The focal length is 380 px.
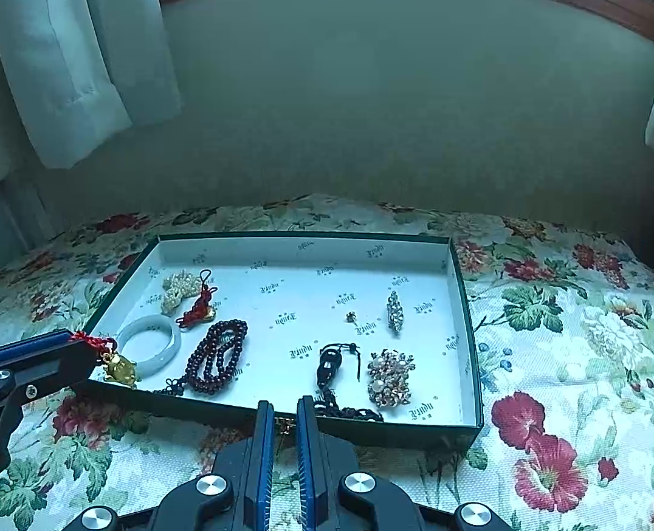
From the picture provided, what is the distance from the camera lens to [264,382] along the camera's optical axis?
0.896 ft

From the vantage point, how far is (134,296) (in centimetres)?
36.1

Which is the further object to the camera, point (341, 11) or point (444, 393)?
point (341, 11)

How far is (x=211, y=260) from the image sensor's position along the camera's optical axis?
1.350 ft

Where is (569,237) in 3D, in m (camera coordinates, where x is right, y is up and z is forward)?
(0.359, 0.054, 0.466)

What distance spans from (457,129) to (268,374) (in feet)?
1.467

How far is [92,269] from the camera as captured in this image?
45.4 cm

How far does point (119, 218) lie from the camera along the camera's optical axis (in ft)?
1.948

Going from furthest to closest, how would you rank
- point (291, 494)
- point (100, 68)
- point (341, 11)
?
point (341, 11) > point (100, 68) > point (291, 494)

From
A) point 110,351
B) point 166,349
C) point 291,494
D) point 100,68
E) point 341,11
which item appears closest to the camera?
point 110,351

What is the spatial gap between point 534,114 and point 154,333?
591mm

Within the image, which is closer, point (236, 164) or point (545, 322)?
point (545, 322)

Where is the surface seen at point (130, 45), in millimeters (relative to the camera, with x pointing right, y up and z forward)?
(-249, 311, 391)

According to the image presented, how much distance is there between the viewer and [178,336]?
0.310 meters

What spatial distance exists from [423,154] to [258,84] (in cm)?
26.9

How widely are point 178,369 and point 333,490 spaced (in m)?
0.250

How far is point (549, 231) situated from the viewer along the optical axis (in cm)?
47.6

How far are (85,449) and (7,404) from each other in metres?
0.194

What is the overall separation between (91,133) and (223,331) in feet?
1.040

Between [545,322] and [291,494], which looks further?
[545,322]

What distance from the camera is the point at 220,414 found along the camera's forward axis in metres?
0.227

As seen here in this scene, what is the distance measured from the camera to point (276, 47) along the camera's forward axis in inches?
18.70

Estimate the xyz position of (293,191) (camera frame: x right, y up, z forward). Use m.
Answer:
(-0.053, 0.121, 0.602)
